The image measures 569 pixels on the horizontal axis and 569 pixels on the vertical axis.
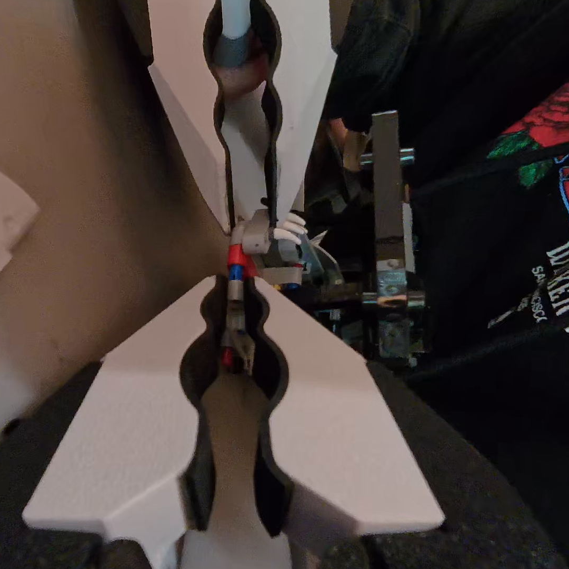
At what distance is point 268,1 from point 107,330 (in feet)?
0.42

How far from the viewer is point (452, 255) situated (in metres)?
0.29

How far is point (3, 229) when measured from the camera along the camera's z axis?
0.310 feet

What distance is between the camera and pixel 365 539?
6.1cm

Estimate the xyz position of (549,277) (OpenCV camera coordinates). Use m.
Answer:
(0.137, -0.002, 0.245)

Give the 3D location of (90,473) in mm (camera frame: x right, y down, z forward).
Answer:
(-33, 32, 65)

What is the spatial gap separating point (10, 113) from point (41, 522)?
0.363 feet

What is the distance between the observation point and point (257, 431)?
22.3 cm

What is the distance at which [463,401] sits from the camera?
9.88 inches

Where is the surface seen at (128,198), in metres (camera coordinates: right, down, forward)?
(-0.062, -0.033, 0.164)

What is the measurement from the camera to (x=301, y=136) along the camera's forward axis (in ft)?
0.52

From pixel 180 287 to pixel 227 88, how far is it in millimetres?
104

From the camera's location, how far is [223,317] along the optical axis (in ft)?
0.45

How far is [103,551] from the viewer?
55 millimetres

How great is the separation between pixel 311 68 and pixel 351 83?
0.21 m

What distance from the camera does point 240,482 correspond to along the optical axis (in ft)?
0.62
